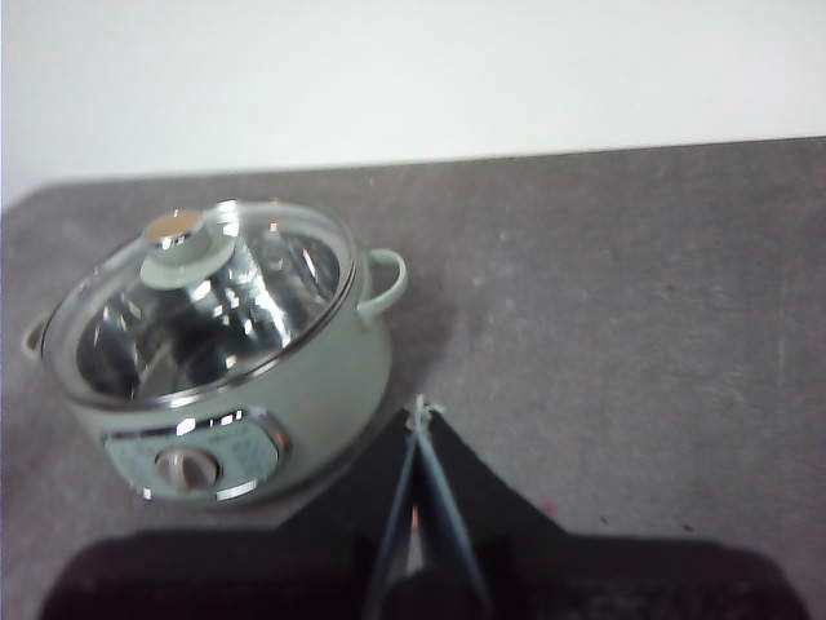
(1) Work out how much the end effector should move sideways and vertically to point at the knob at (x=185, y=468).
Solution: That's 15.1 cm to the left and 15.8 cm down.
(2) Where is the lid left-right relative to the gripper fingers, and how far?
Solution: Just about 22.7 cm to the left.
(3) Give the along-axis distance from the fingertip plane to the knob at (x=185, y=468).
Solution: The knob at (x=185, y=468): 19.6 cm.
(4) how much further does the gripper need to advance to be level with the lid
Solution: Estimated 35.3 cm.
